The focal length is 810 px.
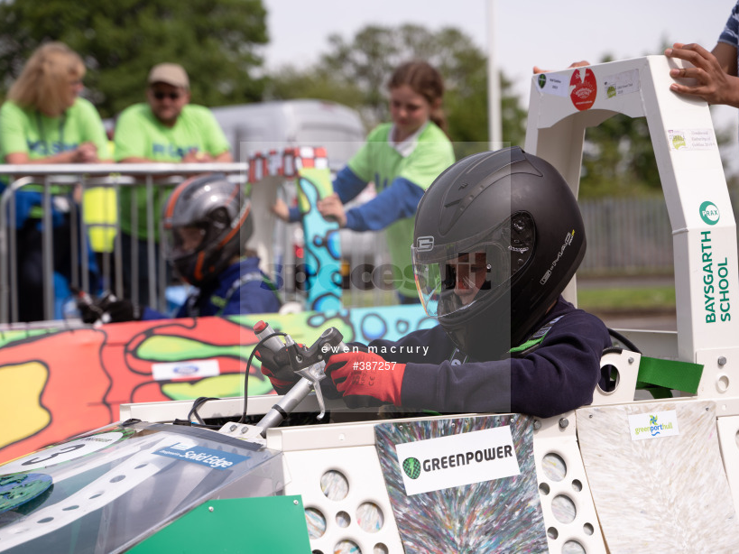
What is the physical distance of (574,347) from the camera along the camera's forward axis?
7.14 feet

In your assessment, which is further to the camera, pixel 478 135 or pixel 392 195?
pixel 478 135

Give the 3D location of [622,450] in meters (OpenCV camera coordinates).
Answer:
(0.66, 0.46, 2.13)

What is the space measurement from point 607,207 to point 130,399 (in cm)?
2080

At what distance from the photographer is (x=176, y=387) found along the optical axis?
4.68m

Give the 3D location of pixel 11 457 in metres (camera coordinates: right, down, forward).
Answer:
(-1.83, 0.92, 4.17)

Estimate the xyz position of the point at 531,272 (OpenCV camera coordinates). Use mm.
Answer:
(458, -11, 2284)

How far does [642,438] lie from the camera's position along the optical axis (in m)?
2.15

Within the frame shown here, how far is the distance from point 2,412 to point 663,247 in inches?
816

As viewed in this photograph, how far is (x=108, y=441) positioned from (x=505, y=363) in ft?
3.30

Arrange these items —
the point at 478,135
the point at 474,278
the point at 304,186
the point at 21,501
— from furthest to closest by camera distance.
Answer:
the point at 478,135, the point at 304,186, the point at 474,278, the point at 21,501

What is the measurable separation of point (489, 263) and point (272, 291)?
1.59 m

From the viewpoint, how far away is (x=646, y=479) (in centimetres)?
212

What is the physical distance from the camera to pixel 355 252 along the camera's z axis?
6060 mm

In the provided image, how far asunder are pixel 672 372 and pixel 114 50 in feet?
141

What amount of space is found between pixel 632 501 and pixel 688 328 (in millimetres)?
556

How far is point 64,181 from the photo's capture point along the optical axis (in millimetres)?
6302

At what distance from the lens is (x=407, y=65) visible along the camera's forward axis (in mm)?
5932

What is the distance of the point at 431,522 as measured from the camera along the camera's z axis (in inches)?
74.9

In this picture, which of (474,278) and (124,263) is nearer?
(474,278)

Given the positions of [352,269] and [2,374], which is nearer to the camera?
[352,269]

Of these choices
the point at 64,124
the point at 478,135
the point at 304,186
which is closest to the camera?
the point at 304,186

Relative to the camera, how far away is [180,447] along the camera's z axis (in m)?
1.85
